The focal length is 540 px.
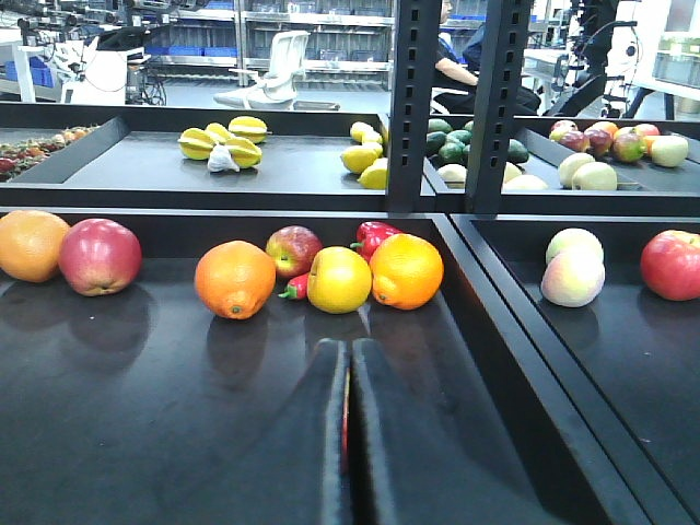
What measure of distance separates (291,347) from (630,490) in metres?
0.36

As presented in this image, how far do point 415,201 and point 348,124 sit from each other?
31.34 inches

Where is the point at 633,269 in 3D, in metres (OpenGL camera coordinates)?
(0.436, -0.036, -0.833)

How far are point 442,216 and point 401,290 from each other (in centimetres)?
21.6

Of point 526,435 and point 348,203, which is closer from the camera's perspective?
point 526,435

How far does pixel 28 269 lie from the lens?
2.278ft

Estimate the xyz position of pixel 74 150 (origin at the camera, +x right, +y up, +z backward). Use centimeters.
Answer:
(-60.7, 21.4, -121.7)

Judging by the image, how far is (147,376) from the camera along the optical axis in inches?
21.85

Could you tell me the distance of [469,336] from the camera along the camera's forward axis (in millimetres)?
622

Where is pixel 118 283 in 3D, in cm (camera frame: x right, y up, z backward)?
(-29.0, -4.8, -69.1)

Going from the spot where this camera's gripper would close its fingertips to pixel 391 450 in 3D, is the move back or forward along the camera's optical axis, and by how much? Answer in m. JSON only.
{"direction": "back", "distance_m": 0.045}

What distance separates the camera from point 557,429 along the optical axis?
409 millimetres

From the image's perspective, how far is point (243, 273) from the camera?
629 mm

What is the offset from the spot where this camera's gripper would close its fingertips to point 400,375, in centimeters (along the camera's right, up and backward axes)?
(5.6, -10.7, -45.2)

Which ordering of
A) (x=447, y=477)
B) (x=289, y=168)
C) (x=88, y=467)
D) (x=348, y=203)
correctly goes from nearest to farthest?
(x=447, y=477), (x=88, y=467), (x=348, y=203), (x=289, y=168)

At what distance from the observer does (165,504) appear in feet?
1.36

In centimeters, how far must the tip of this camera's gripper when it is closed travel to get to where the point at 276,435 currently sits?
4.3

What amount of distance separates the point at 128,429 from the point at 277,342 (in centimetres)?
18.5

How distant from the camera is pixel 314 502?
0.201 feet

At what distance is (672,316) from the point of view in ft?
2.32

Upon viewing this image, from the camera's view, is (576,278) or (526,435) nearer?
(526,435)

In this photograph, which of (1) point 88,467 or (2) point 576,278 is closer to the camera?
(1) point 88,467

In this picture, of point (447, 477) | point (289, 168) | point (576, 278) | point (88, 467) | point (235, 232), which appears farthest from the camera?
point (289, 168)

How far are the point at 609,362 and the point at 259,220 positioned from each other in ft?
1.62

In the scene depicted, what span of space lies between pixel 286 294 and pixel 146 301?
179 millimetres

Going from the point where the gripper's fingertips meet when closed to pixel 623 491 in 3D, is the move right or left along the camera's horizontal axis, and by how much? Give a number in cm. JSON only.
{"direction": "right", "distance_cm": 18.0}

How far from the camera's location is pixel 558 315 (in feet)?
2.29
